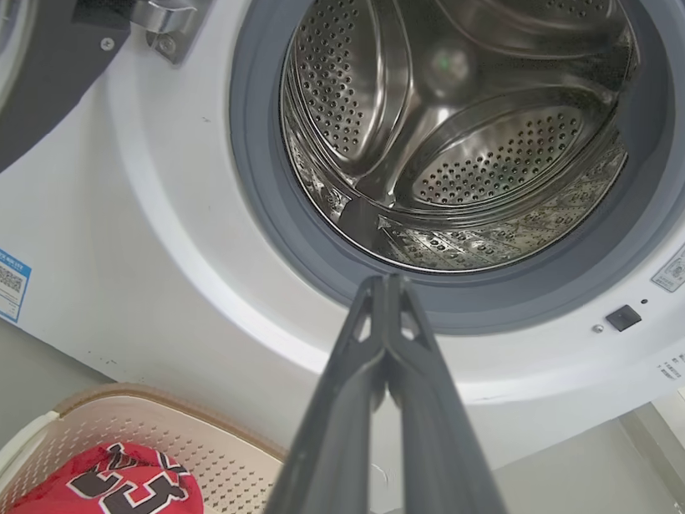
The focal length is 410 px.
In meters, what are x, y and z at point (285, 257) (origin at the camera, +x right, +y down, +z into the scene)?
(-0.051, 0.001, 0.382)

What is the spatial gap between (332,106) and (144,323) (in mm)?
441

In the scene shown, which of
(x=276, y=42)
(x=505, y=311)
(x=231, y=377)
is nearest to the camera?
(x=276, y=42)

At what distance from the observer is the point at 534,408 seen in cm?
39.4

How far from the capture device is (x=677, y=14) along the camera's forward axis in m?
0.212

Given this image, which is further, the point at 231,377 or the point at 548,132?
the point at 548,132

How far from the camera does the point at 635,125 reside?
0.302 m

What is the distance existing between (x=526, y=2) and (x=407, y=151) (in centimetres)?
27.3

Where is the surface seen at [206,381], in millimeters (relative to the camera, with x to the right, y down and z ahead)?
(-150, 139, 479)

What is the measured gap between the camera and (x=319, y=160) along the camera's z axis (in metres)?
0.734

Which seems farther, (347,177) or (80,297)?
(347,177)

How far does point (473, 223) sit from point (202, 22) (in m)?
0.549

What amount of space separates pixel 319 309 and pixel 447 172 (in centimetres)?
41.2

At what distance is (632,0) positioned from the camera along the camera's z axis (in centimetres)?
22.3

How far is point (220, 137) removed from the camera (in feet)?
1.078

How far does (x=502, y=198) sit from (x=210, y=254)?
51.9cm

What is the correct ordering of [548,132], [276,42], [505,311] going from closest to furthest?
[276,42] < [505,311] < [548,132]

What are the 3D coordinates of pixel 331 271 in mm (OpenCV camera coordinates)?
(-10, 13, 381)

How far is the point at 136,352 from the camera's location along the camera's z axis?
0.473 metres

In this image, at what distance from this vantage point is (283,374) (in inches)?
17.43

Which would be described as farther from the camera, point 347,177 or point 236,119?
point 347,177

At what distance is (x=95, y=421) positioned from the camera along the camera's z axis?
407mm

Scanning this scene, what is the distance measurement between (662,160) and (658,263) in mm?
87
